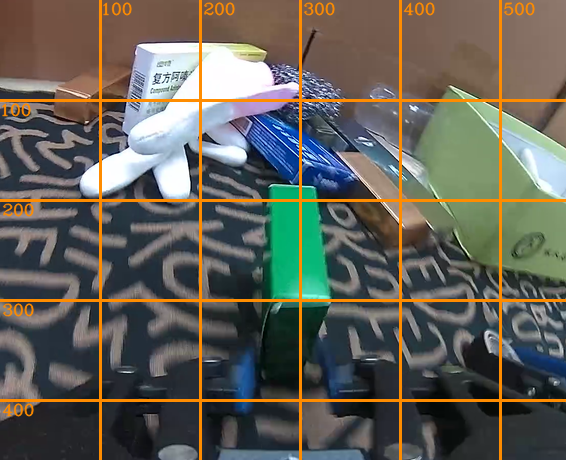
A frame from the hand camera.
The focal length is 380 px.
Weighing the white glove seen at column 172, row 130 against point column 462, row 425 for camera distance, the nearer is point column 462, row 425.
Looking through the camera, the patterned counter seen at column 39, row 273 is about 0.148 metres away.
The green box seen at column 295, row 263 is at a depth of 0.125 metres.
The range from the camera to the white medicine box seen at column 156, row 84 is 0.224 metres.
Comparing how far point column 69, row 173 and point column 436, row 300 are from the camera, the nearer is point column 69, row 173.
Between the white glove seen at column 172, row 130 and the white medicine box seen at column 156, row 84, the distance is 0.052 metres.
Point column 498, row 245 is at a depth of 0.272 metres.
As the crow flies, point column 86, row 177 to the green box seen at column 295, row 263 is 0.135 metres.
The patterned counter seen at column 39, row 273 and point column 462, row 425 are 0.173 metres apart.
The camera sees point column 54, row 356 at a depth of 0.126 metres.
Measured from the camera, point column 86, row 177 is 0.188 metres away.
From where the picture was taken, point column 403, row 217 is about 0.247 metres away.
